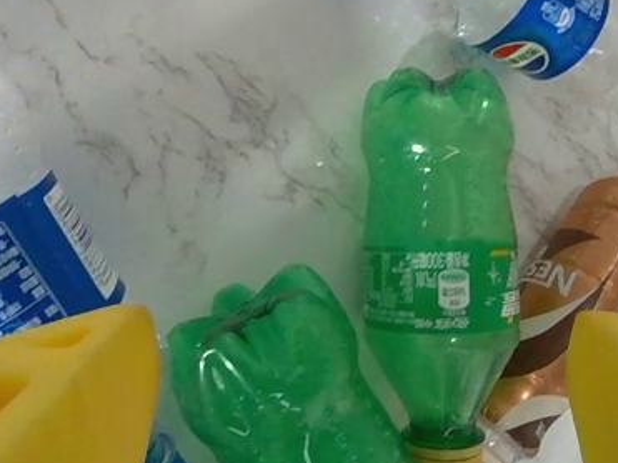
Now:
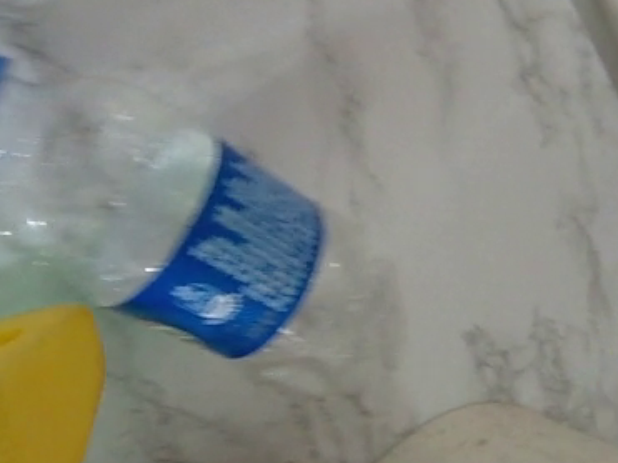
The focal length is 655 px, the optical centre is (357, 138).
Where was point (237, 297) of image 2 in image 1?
[573, 9]
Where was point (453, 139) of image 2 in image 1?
out of view
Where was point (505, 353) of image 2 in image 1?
out of view
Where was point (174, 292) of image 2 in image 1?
[541, 7]
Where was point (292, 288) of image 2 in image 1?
[600, 5]
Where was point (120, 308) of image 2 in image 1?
[504, 34]
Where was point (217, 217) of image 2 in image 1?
out of view
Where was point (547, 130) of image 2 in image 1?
out of view
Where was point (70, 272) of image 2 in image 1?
[444, 50]
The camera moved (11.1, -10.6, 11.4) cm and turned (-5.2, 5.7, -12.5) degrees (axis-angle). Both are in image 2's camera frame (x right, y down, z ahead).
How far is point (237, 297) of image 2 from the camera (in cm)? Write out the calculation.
Match in image 1: (573, 9)
Lens distortion: small
Without the rotation = (573, 9) rotated by (5.2, -5.7, 12.5) degrees = (535, -6)
Shift in y = -6 - 297 = -303 px
Pixels from centre = -6 - 138 = -144 px
Depth = (focal length * move down - pixels from centre * move ahead) / shift = (655 * (-10.6) - (-144) * 11.4) / (-303) = (-6943 - (-1641.6)) / (-303) = -5301.4 / (-303) = 17.5 cm
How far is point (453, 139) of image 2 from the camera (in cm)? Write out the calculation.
Match in image 1: out of view, so can't triangulate
Depth by eye: about 30.1 cm
